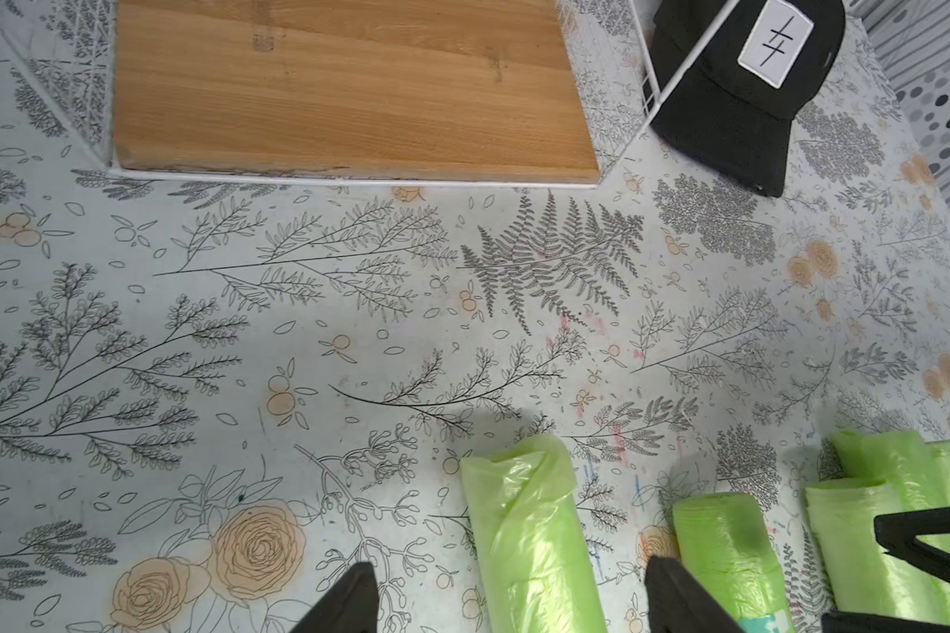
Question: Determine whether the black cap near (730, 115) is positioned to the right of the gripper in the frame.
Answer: yes

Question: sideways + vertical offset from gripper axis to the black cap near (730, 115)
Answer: 200 mm right, 107 mm up

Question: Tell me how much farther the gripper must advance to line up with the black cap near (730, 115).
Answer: 345 mm

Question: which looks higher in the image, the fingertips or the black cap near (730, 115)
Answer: the black cap near (730, 115)

